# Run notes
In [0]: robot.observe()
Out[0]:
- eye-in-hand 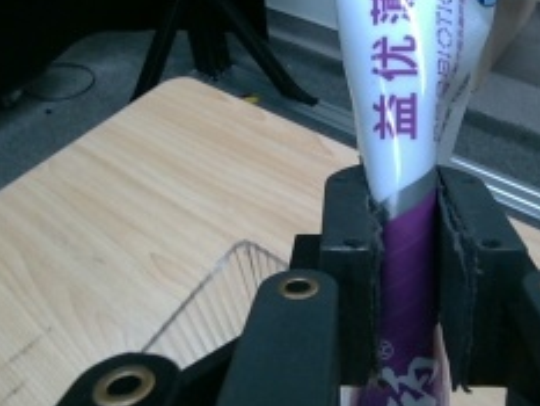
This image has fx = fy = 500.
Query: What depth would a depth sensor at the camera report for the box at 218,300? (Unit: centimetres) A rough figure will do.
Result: 26 centimetres.
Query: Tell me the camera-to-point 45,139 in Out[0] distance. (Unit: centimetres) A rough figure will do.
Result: 147 centimetres.
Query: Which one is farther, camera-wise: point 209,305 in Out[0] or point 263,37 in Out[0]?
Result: Point 263,37 in Out[0].
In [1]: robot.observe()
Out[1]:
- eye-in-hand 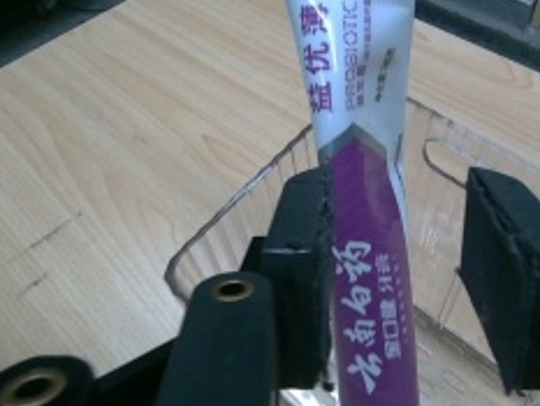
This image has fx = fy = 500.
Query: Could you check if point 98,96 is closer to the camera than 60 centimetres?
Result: Yes.
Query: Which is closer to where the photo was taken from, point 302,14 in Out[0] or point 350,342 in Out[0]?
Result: Point 350,342 in Out[0].
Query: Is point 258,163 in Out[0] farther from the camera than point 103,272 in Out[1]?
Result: Yes.
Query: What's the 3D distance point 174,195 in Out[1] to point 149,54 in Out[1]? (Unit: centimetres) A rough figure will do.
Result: 13 centimetres.
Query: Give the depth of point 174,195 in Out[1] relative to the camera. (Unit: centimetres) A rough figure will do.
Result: 29 centimetres.
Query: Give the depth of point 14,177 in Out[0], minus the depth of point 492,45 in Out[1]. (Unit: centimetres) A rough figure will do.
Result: 18 centimetres.
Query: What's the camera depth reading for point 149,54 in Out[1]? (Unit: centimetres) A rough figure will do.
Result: 37 centimetres.
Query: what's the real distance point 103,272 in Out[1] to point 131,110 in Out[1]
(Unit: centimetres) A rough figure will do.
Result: 12 centimetres.
